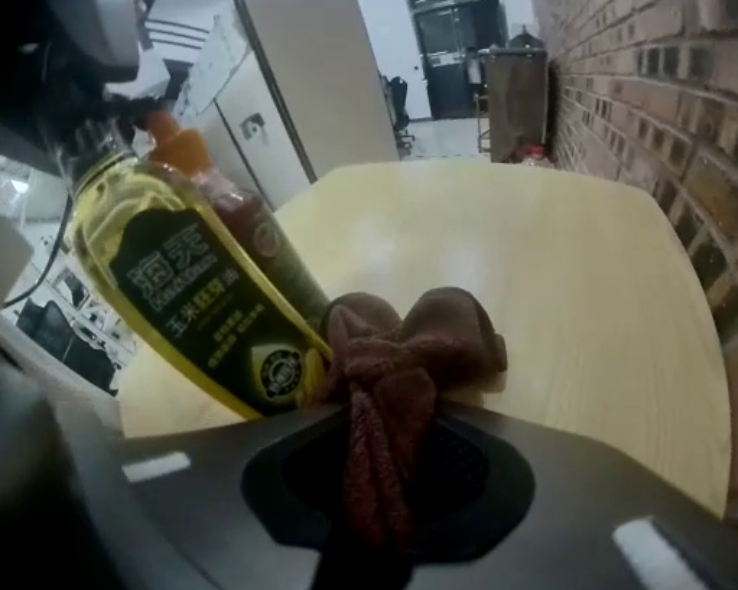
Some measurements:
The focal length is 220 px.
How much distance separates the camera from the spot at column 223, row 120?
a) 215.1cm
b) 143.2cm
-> b
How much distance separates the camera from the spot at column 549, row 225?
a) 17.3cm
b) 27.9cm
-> a
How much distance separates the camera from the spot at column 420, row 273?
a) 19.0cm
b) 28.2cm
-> a
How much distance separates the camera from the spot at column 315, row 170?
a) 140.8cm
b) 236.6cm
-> a
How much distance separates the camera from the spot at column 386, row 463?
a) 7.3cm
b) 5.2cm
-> a
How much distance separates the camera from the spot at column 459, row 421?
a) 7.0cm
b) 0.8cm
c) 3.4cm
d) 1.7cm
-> a
